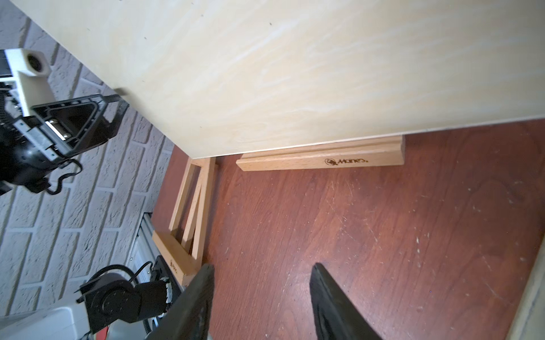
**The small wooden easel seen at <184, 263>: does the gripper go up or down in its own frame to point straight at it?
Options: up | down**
down

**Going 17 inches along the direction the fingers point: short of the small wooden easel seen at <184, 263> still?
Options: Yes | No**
No

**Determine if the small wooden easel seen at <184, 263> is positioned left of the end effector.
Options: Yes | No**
Yes

